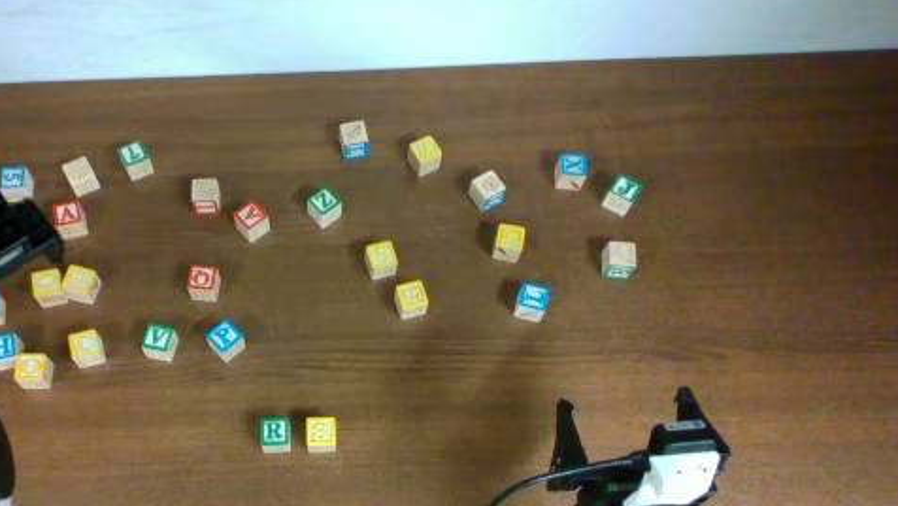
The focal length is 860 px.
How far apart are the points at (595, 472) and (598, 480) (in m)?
0.007
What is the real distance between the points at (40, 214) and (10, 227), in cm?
3.7
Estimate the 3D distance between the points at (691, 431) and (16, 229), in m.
0.60
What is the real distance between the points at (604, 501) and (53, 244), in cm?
51.7
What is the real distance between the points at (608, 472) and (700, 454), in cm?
8.8
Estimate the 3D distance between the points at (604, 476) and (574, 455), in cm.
2.9
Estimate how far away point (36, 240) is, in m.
0.75
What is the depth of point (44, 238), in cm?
75.4
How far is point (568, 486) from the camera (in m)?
0.73
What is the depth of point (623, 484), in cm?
70.0
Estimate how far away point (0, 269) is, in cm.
73.7
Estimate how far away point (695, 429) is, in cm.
73.2
